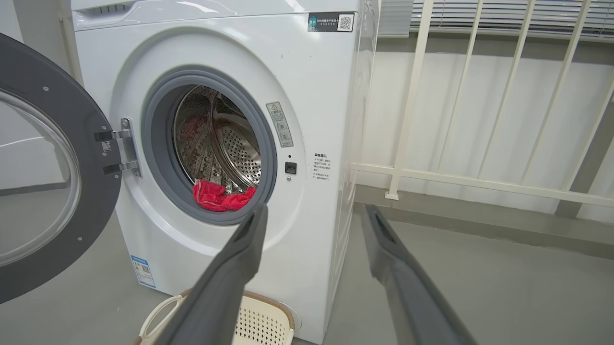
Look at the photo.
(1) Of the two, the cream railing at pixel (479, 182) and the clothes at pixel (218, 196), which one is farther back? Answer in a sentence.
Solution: Ranking the cream railing at pixel (479, 182) and the clothes at pixel (218, 196) by depth, the farther comes out as the cream railing.
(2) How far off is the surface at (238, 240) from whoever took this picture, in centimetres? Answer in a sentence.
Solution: Seen from the camera, the surface at (238, 240) lies at a depth of 8.3 cm.
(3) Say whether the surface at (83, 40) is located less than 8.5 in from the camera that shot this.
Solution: nope
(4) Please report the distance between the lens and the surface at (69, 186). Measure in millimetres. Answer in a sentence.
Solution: The estimated depth of the surface at (69, 186) from the camera is 445 mm.
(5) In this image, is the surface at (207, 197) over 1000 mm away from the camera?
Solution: nope
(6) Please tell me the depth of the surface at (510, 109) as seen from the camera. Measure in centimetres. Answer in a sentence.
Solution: The surface at (510, 109) has a depth from the camera of 110.5 cm.
